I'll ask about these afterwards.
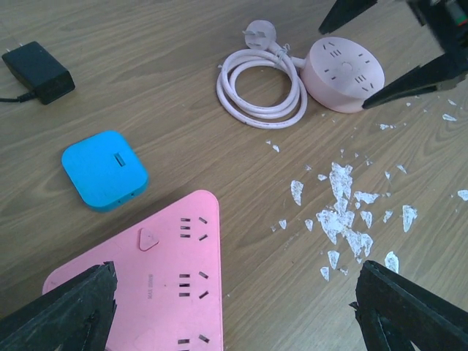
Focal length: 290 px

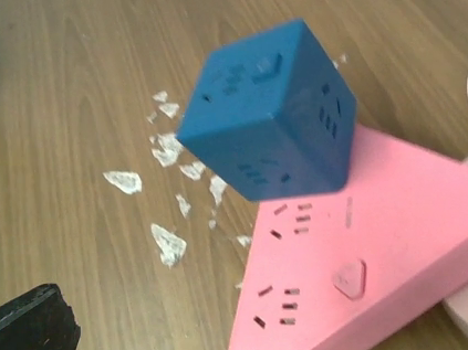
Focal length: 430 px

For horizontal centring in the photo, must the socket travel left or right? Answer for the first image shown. right
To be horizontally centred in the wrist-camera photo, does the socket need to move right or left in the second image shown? left
